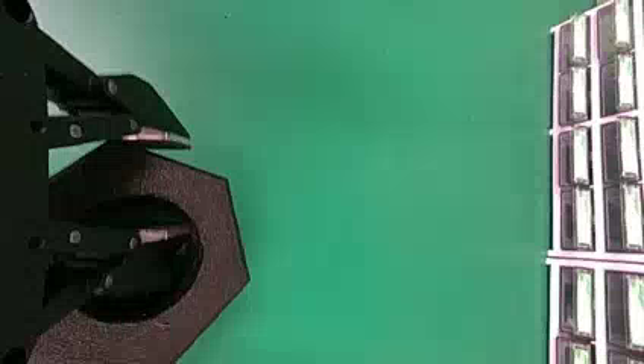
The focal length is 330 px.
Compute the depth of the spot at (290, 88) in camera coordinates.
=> about 23.2 centimetres
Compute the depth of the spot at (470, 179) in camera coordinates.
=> about 33.1 centimetres
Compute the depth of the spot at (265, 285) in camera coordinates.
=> about 21.0 centimetres
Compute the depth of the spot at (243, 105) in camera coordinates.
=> about 21.3 centimetres
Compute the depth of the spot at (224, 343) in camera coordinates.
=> about 19.5 centimetres
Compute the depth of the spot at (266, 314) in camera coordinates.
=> about 20.9 centimetres
